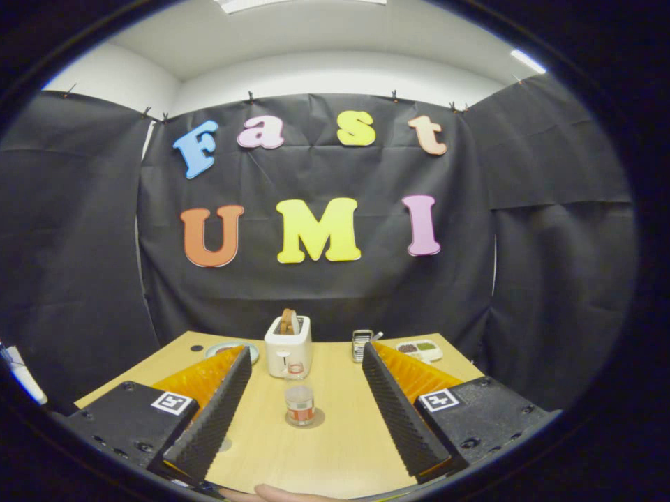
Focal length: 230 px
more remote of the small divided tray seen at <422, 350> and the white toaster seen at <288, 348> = the small divided tray
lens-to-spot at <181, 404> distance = 5.2 cm
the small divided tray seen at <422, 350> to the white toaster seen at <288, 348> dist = 48.1 cm
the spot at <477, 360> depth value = 99.6 cm
